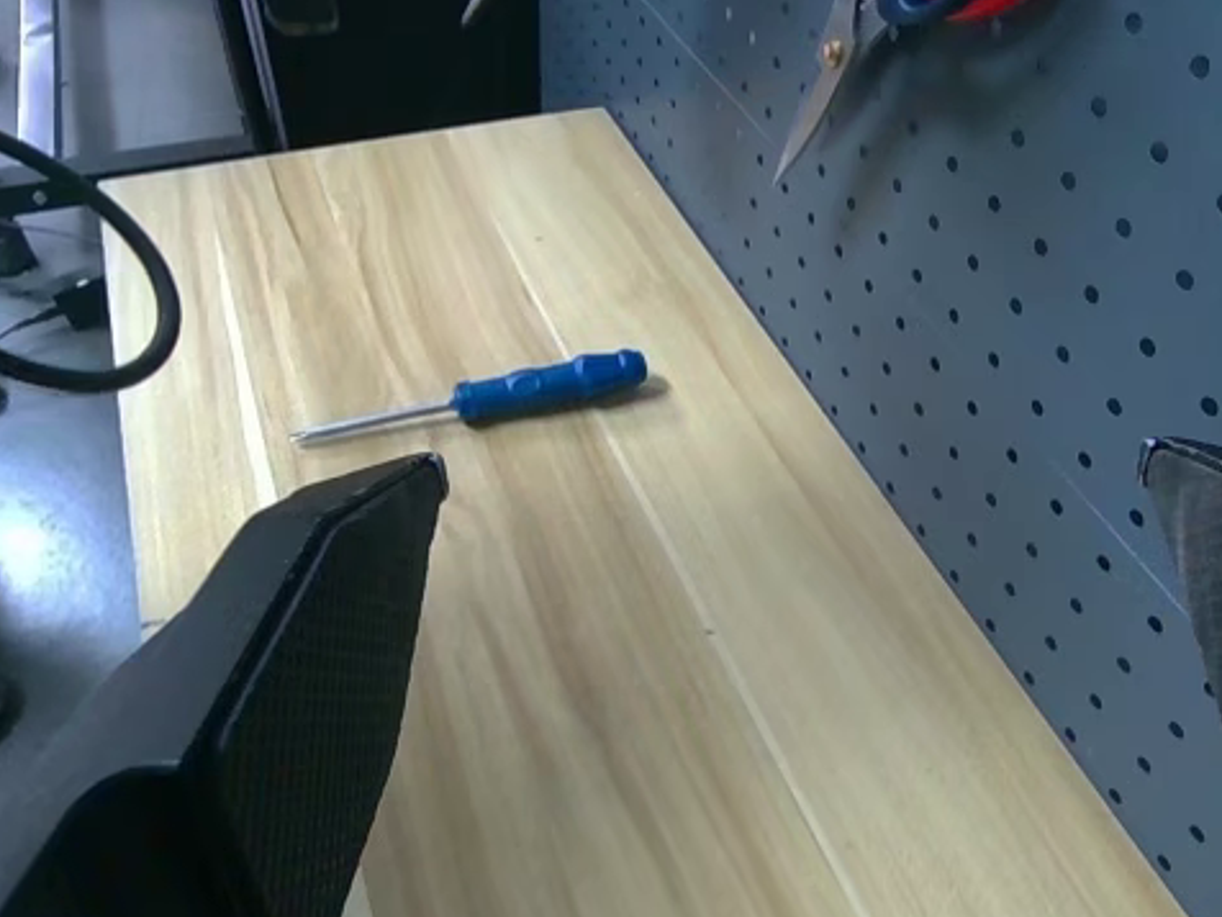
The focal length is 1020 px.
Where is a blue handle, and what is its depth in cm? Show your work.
Position in the image: (524, 394)
Opposite edges: (456, 407), (644, 366)
Apparent size = √((644 - 456)² + (407 - 366)²) = 192 px
Physical size ≈ 8.4 cm
Depth = focal length · physical size / apparent size = 1020 · 8.4 / 192 = 44.6 cm
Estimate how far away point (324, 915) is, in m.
0.07
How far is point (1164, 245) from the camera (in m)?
0.26
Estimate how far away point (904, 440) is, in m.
0.41
